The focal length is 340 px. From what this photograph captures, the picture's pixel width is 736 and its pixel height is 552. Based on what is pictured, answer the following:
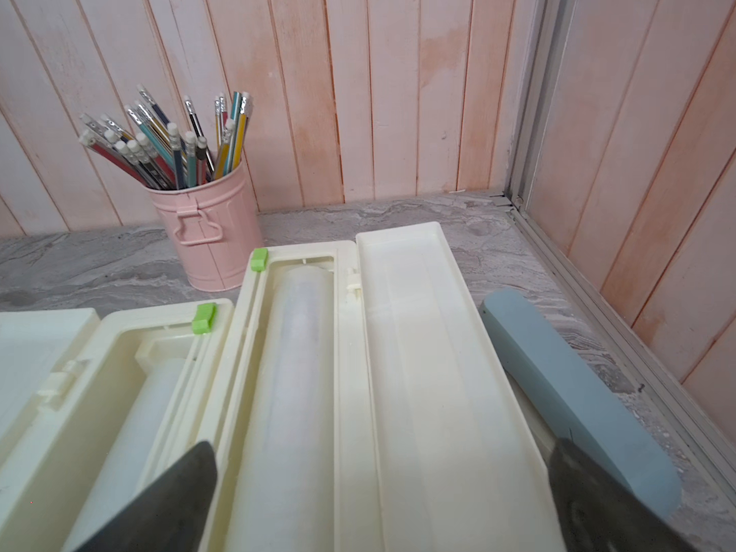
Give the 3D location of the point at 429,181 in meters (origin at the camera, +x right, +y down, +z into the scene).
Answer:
(0.097, -0.140, 0.530)

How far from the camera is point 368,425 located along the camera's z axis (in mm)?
182

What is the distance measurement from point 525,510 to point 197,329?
21.6 centimetres

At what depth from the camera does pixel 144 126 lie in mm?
326

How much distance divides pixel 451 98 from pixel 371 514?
467mm

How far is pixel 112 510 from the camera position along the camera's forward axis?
0.212 metres

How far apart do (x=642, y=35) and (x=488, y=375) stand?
0.361 m

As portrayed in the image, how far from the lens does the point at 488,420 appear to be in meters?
0.175

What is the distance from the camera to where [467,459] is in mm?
163

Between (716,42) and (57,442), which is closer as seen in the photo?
(57,442)

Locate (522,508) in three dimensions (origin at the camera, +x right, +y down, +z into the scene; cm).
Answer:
(6.7, 9.4, 14.8)

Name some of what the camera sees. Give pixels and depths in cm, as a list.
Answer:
- grey-blue bar (578,387): 21.2 cm

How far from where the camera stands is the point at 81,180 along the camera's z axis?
51.6 centimetres

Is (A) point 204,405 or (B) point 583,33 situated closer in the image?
(A) point 204,405

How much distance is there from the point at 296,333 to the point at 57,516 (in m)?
0.150

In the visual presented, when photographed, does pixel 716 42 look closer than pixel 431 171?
Yes

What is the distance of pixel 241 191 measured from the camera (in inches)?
14.12

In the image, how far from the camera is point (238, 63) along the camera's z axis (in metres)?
0.438
